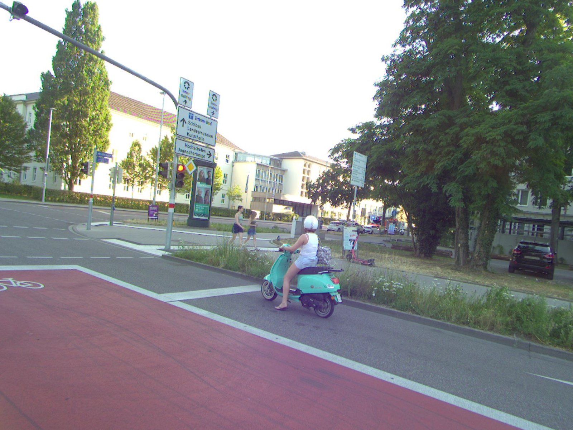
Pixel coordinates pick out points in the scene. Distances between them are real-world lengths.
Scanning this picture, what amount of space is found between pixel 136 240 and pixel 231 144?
2623 inches

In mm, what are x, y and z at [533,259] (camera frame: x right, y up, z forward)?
(11349, -1997, 15806)

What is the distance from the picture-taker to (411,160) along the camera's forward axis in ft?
53.5

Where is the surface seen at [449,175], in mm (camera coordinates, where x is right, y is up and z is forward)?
(7440, 1742, 15926)

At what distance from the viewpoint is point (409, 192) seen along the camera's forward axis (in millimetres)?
20352

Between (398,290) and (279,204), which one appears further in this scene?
(279,204)

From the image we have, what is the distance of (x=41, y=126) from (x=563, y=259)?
5110cm

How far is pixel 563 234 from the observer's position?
28.9 metres

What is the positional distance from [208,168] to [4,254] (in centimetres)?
1660

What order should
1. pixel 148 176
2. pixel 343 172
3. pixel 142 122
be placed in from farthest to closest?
pixel 142 122 → pixel 148 176 → pixel 343 172

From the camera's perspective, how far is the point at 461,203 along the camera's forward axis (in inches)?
628

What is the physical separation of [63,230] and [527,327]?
54.6 ft

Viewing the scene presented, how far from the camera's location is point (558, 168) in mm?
12329

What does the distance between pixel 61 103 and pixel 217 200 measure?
3821cm

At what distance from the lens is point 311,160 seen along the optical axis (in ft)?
260

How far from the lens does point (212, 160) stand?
543 inches

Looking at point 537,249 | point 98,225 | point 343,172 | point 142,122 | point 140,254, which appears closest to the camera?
point 140,254

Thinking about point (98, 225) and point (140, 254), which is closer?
point (140, 254)

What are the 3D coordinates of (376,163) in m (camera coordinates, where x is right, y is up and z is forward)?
(4.76, 2.58, 18.51)

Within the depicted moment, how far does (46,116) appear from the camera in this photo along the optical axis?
126ft

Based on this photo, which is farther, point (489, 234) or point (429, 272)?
point (489, 234)

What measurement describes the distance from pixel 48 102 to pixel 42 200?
35.0 feet

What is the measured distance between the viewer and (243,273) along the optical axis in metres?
9.35
